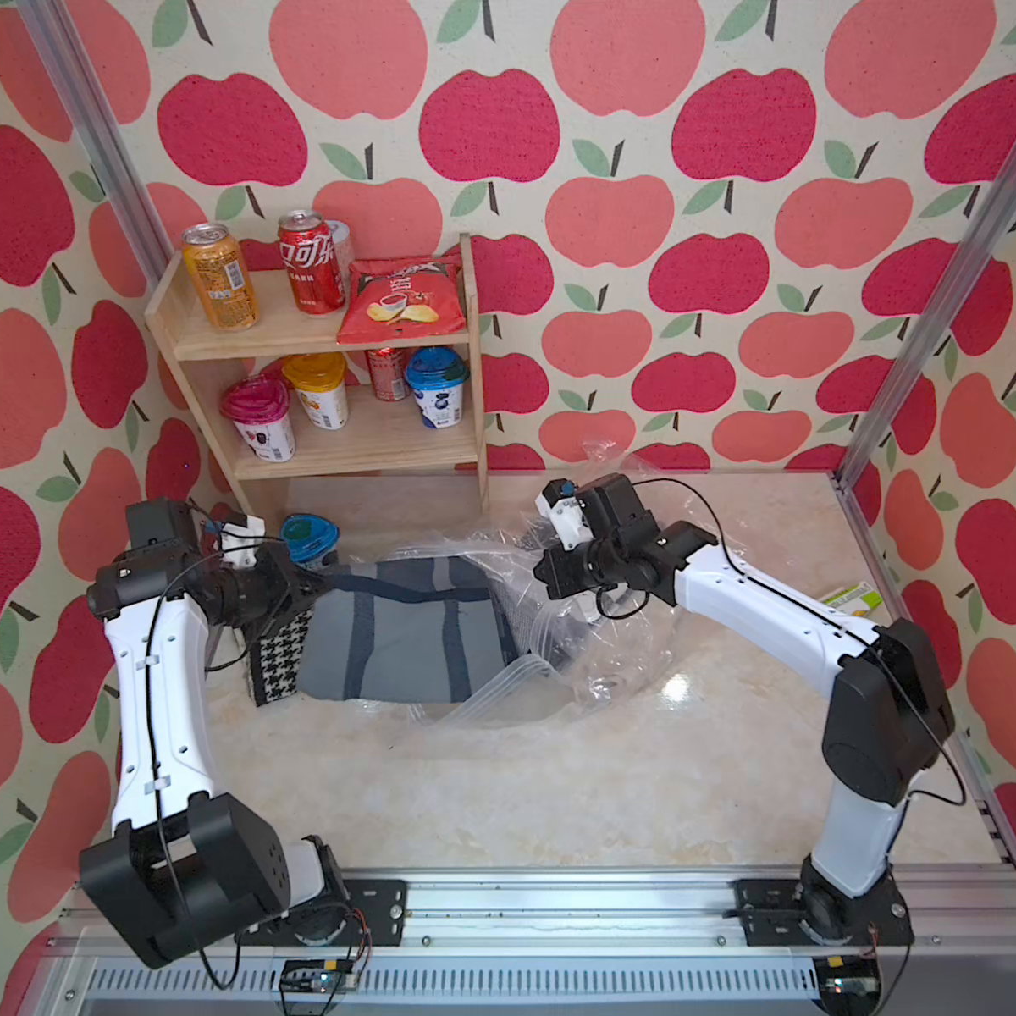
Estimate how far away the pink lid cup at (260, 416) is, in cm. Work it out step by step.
Physical size ≈ 8.7 cm
Opposite edges: (229, 419), (291, 413)
Size in pixels = √((291 - 229)² + (419 - 413)²) = 62 px
Focal length ≈ 620 px
Distance = focal length × physical size / size in pixels = 620 × 8.7 / 62 = 87.0 cm
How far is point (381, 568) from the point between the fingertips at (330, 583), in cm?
7.2
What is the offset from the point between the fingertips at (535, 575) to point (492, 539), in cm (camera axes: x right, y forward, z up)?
-6.1, 1.4, 5.0
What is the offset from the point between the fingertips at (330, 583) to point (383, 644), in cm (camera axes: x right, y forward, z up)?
6.1, 1.9, -7.8
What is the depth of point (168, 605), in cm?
49.7
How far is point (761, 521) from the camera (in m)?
1.169
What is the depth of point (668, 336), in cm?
105.7
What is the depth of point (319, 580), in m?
0.743
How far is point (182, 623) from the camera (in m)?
0.494
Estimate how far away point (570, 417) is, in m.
1.176
